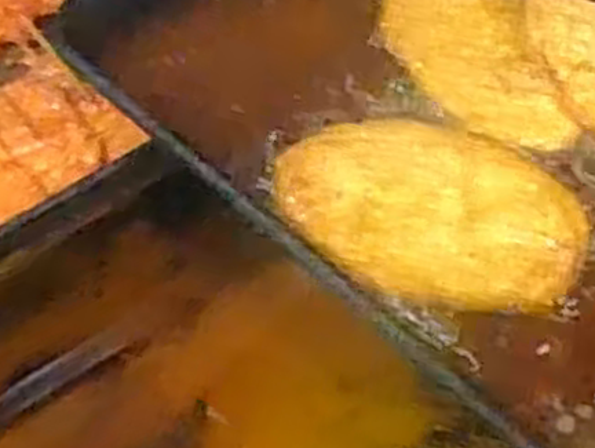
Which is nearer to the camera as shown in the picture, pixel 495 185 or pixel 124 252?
pixel 495 185

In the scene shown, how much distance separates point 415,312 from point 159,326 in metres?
0.330

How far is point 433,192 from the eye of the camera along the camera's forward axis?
463mm

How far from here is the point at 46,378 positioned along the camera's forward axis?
2.322 ft

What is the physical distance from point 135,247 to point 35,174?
86mm

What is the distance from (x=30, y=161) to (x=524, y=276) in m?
0.377

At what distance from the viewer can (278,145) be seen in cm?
49.4

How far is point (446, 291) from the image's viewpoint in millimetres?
438

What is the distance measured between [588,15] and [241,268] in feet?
1.047

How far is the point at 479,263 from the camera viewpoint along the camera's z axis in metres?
0.444

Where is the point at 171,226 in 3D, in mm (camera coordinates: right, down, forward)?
(-87, 1, 725)

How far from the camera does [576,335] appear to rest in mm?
428

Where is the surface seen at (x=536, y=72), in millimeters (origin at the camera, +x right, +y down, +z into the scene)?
(117, -74, 493)

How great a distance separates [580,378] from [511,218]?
75 millimetres

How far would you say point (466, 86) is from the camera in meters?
0.493

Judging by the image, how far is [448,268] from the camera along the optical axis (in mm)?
444

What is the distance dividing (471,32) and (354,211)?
4.80 inches

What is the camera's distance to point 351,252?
0.447m

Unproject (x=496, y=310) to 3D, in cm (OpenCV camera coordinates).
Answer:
(8.4, 3.6, 43.4)
